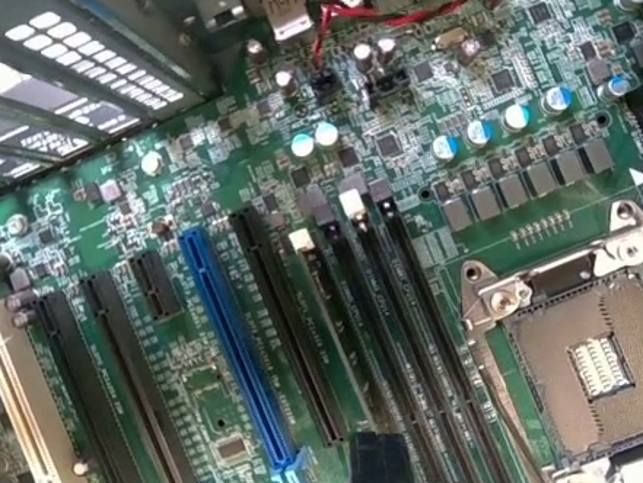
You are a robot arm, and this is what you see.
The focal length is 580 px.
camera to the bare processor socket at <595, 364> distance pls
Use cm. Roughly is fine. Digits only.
20

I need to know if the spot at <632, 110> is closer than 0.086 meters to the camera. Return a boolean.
False

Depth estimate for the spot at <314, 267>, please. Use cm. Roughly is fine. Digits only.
20

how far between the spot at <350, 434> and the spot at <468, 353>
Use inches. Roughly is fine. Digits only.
2

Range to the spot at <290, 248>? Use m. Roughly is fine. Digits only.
0.21

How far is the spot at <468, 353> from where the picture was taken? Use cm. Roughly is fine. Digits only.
21

